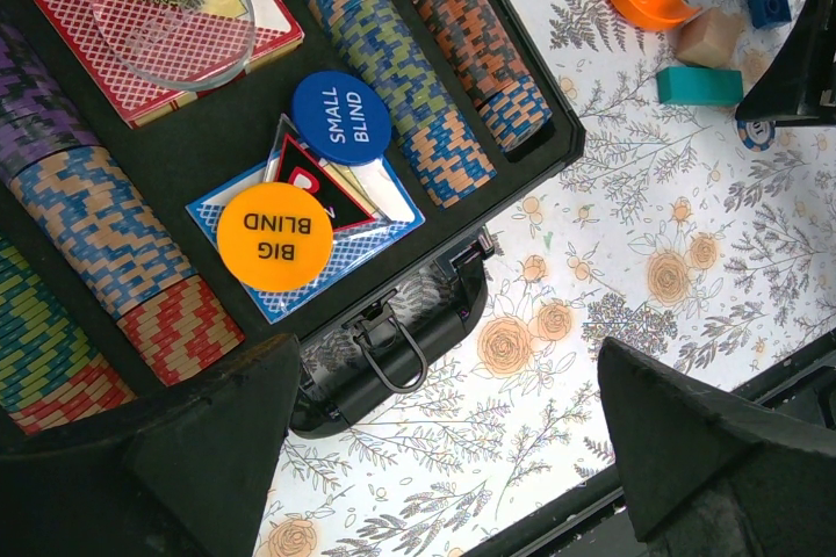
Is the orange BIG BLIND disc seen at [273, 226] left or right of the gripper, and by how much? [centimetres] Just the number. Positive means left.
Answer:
7.6
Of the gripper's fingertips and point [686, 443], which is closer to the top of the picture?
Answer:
the gripper's fingertips
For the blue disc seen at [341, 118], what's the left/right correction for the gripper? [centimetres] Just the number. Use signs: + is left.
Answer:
5.0
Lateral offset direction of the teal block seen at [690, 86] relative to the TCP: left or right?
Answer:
right
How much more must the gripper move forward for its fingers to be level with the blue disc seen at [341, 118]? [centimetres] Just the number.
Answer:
12.9
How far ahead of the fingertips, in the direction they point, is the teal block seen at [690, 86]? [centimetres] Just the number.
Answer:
28.1
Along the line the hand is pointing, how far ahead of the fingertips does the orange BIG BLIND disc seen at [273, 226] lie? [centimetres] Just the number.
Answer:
7.7
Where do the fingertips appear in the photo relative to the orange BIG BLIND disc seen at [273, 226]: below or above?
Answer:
below
